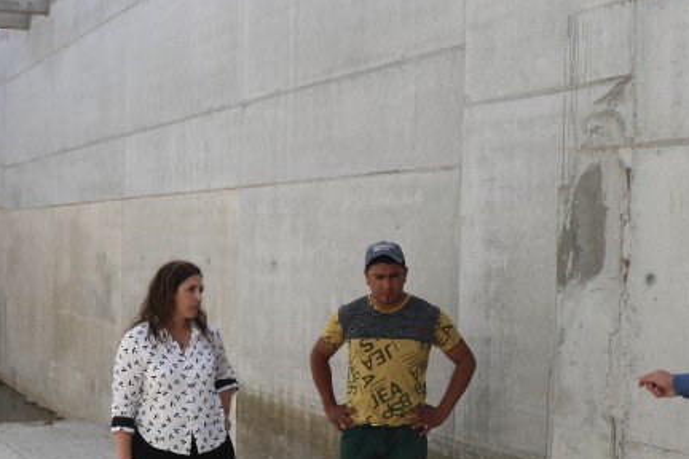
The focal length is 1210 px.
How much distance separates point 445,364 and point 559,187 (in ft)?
3.66

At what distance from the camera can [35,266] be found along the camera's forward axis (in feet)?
42.3

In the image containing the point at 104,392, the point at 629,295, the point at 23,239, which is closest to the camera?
the point at 629,295

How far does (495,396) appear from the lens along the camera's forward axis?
5.19 meters

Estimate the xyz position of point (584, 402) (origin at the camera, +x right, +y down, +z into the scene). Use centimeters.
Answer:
(92, 67, 466)

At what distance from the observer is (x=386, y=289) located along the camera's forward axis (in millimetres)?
4951

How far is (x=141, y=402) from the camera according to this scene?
4672mm

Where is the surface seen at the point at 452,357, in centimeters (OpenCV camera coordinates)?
(44, 53, 502)

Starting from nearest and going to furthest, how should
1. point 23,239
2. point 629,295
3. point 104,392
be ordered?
point 629,295, point 104,392, point 23,239

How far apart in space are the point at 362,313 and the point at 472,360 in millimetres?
495

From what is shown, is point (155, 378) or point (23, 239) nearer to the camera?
point (155, 378)

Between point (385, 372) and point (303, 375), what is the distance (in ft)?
6.29

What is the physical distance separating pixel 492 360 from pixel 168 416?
4.78ft

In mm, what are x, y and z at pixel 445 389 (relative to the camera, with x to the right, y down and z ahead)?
(458, 728, 5480)

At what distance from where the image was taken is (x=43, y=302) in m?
12.5

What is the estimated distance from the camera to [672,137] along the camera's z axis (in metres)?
4.32

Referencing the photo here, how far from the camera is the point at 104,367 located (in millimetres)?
10411

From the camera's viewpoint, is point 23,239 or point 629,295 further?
point 23,239

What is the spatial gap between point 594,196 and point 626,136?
0.27 meters

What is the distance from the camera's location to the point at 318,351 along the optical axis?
522 cm

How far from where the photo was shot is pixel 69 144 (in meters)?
11.6

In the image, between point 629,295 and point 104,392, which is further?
point 104,392

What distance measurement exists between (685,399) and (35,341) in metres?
9.78
